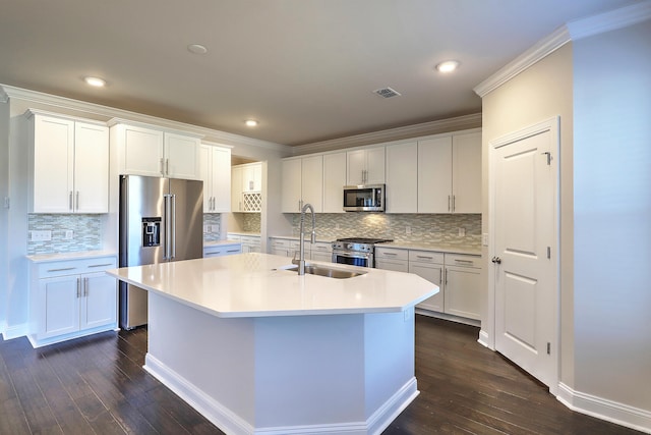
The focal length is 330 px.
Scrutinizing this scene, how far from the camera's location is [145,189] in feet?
12.6

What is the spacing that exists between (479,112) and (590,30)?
2.01 meters

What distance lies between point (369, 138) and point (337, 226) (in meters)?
1.63

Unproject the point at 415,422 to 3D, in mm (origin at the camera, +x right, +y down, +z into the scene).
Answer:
(563, 1278, 2076)

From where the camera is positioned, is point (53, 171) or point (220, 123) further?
point (220, 123)

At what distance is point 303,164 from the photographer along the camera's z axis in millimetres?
5969

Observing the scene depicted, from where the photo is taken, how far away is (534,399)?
7.70 ft

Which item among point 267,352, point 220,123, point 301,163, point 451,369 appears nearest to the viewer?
point 267,352

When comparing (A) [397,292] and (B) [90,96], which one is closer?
(A) [397,292]

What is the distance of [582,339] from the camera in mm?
2268

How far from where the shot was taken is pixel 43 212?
343 cm

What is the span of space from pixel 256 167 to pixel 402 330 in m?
5.19

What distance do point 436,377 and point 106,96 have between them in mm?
4342

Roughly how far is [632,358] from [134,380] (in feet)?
11.4

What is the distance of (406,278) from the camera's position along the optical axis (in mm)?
2275

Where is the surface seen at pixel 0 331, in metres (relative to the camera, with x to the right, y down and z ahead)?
(-3.49, 1.22, 3.56)

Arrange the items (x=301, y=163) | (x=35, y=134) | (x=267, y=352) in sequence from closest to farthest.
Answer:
(x=267, y=352) < (x=35, y=134) < (x=301, y=163)

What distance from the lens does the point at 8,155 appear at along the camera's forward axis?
139 inches

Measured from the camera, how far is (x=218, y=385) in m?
2.09

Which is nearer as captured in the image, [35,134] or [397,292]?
[397,292]

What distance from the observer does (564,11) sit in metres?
2.13

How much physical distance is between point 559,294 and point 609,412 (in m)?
0.76

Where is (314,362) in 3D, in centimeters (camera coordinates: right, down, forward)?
(-6, 82, 188)
